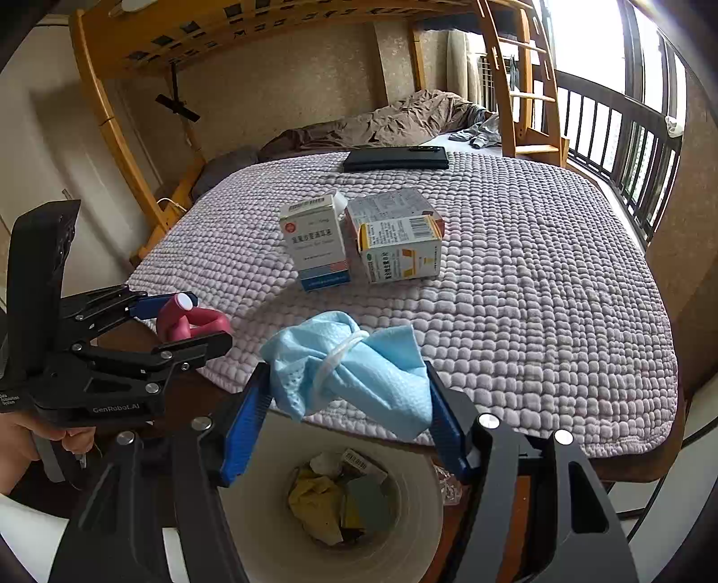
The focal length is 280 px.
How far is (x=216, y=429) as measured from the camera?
70 millimetres

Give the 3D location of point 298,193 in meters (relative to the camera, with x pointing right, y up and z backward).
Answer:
(-0.067, 0.155, -0.370)

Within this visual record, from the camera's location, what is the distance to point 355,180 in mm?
360

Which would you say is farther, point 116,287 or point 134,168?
point 134,168

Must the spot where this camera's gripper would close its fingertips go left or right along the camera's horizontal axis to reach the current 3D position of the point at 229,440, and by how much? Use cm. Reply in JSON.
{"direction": "left", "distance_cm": 3.4}

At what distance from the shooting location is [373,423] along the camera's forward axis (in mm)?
159

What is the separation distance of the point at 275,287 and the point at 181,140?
228.8 cm

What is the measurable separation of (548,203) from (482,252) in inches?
6.06

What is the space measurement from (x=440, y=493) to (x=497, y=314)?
0.157m

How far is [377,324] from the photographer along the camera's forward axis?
0.673 feet

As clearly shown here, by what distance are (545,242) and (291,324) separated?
25.9 centimetres

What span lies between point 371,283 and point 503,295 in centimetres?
10.9

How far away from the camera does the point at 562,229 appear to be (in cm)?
23.3

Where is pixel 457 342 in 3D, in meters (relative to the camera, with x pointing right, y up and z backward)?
(0.077, -0.027, -0.181)

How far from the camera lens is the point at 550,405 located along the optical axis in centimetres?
13.4

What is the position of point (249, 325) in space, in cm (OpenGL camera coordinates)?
(-8.2, -1.9, -22.8)

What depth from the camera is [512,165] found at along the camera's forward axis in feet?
1.106

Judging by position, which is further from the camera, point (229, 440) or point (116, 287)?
point (116, 287)

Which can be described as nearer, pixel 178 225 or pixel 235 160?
pixel 178 225

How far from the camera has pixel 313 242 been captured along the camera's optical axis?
201 mm

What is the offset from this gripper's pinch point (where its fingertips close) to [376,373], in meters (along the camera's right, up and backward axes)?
(0.009, 0.013, 0.038)

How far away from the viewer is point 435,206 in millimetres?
290

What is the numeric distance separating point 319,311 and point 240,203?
0.278 m

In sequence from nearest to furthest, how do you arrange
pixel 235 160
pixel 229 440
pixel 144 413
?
pixel 229 440
pixel 144 413
pixel 235 160

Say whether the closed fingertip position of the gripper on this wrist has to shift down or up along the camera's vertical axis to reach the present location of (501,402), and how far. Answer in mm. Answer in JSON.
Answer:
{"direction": "down", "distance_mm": 26}

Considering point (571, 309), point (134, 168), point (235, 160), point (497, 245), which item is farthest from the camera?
point (235, 160)

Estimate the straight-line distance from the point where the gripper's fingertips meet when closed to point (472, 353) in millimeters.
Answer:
96
